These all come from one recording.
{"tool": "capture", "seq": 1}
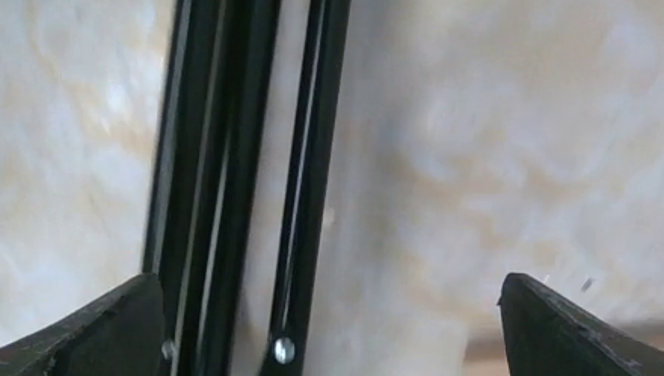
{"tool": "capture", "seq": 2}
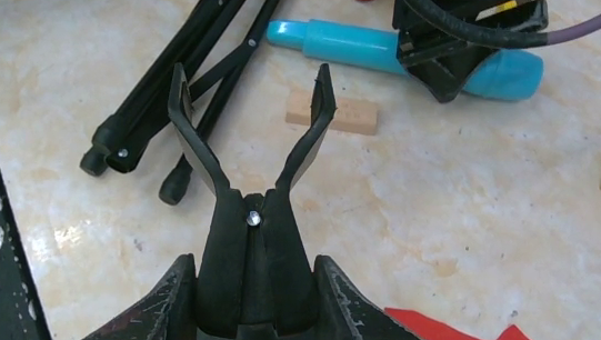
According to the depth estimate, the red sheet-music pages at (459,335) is 34.0 cm from the camera.
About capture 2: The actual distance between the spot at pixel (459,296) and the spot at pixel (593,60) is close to 28.2 cm.
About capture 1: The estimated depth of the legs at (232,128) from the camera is 20.5 cm.
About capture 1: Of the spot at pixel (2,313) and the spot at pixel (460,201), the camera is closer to the spot at pixel (460,201).
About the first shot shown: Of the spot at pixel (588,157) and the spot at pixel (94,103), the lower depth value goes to the spot at pixel (588,157).
